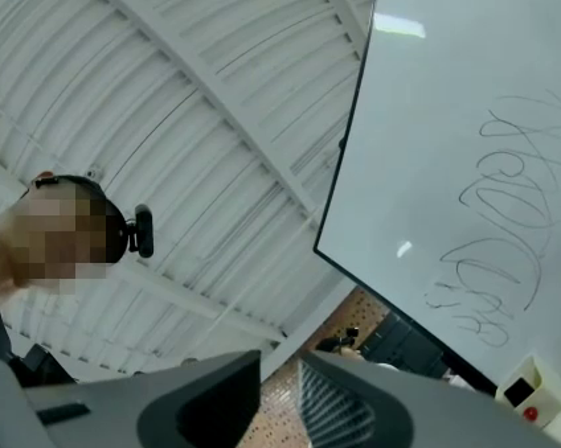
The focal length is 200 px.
Query: Tell me how far into the scene point (312, 235) sits, measured from the camera.
Result: 2.51 metres
Query: Of point (270, 173) and point (389, 279), which lies nearer to the camera?
Result: point (389, 279)
Query: Find the distance between point (343, 106) and the camera.
Result: 2.07 metres
Query: how much behind point (385, 118) is point (373, 336)
Result: 0.94 metres
